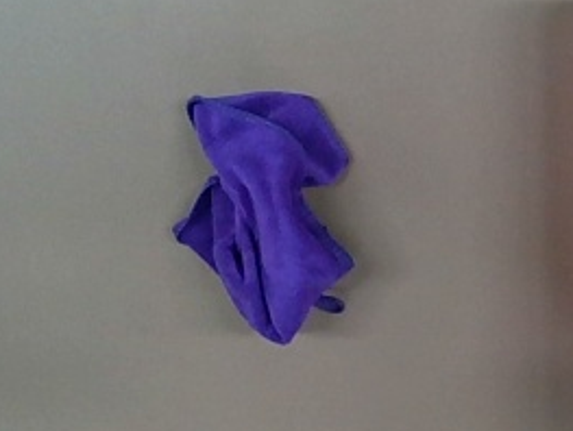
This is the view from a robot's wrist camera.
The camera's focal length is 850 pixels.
How distant is the point at (327, 103) from the point at (502, 18)?
(A) 0.36 meters
(B) 0.13 meters
(C) 0.22 meters
(D) 0.59 meters
(B) 0.13 meters
Estimate how far the point at (526, 127) lies from the point at (445, 131) in the physical scene.
(A) 0.06 meters
(B) 0.17 meters
(C) 0.10 meters
(A) 0.06 meters
What's the depth to the point at (502, 18)?
(A) 0.55 meters
(B) 0.13 meters
(C) 0.27 meters
(A) 0.55 meters
What is the distance between the point at (460, 183) and the point at (364, 362), measured point to point?
(A) 0.10 meters
(B) 0.15 meters
(B) 0.15 meters
